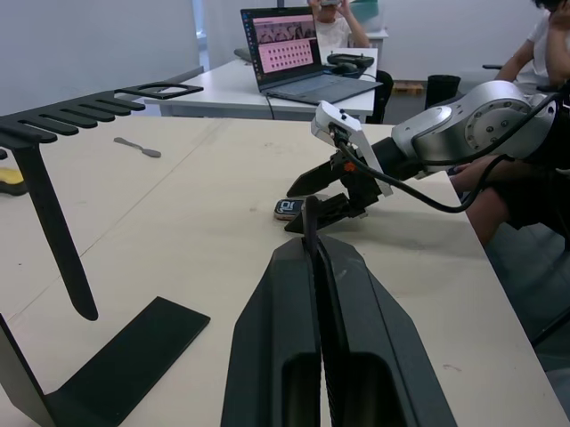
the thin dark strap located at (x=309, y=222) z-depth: 9.9cm.
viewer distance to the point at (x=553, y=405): 21.7cm.
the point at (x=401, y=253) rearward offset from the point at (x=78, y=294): 16.2cm.
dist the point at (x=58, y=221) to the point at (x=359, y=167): 24.6cm.
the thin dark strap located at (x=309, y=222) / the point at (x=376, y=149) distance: 29.4cm.
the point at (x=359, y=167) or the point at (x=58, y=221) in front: The point at (x=58, y=221).
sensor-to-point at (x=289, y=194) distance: 42.2cm.
